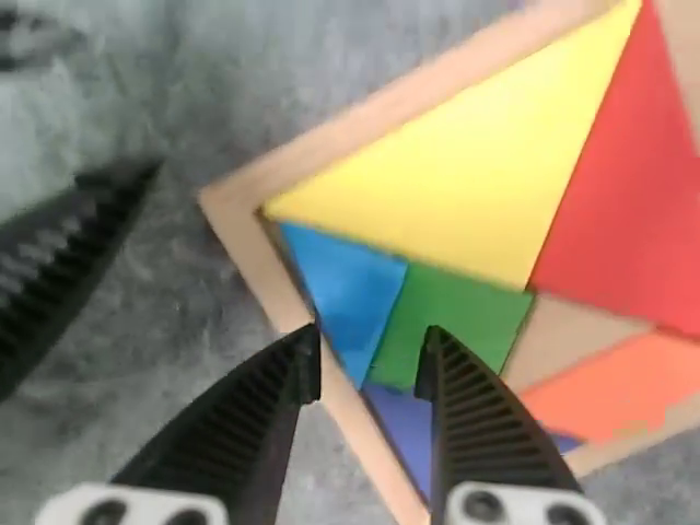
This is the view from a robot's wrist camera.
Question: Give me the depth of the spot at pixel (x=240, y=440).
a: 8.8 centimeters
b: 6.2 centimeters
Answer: a: 8.8 centimeters

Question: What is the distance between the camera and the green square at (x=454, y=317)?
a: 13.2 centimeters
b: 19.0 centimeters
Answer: a: 13.2 centimeters

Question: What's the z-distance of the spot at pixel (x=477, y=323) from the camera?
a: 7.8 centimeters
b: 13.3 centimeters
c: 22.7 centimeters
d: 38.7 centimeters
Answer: b: 13.3 centimeters

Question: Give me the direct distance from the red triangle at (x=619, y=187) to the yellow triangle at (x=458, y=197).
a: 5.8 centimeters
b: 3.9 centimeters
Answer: b: 3.9 centimeters

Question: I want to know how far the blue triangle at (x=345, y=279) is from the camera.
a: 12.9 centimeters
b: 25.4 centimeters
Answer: a: 12.9 centimeters

